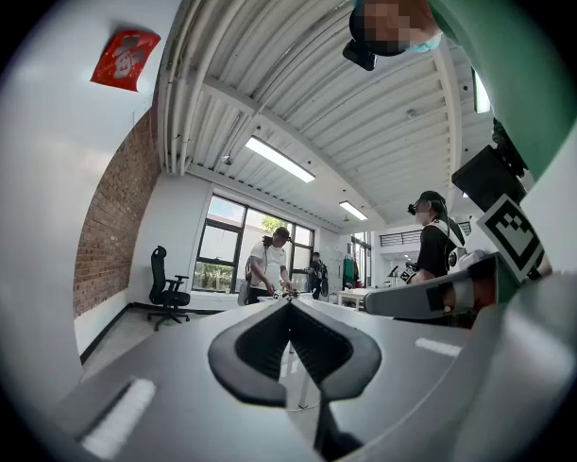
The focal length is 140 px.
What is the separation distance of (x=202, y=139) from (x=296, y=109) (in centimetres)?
156.5

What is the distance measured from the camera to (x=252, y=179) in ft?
9.655

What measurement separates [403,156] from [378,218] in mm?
2621

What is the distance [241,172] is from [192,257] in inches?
75.89

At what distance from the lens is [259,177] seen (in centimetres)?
286.6

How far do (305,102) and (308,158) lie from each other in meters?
0.956

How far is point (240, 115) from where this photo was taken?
154.5cm

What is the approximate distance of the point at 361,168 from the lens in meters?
2.274

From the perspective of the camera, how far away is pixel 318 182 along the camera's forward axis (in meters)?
2.871

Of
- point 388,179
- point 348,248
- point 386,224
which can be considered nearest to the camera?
point 388,179

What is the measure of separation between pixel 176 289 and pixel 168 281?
477mm

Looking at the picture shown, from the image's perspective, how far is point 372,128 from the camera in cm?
147.9

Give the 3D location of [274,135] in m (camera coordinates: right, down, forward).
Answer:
(-0.202, -1.371, 1.820)

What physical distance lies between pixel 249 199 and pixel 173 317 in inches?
108.58

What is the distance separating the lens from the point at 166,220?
6.961 ft

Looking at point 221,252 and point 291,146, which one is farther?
point 221,252

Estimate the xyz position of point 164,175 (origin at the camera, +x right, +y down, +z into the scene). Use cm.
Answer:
(-238.3, -108.0, 213.7)

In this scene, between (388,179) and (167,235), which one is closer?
(167,235)

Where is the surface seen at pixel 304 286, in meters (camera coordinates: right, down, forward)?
(0.530, 1.843, 4.508)

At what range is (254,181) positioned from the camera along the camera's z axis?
3.042 metres

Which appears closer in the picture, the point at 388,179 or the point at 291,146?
the point at 291,146

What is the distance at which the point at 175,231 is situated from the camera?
86.96 inches

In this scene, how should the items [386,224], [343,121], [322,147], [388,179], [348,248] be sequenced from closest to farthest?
[343,121] → [322,147] → [388,179] → [386,224] → [348,248]
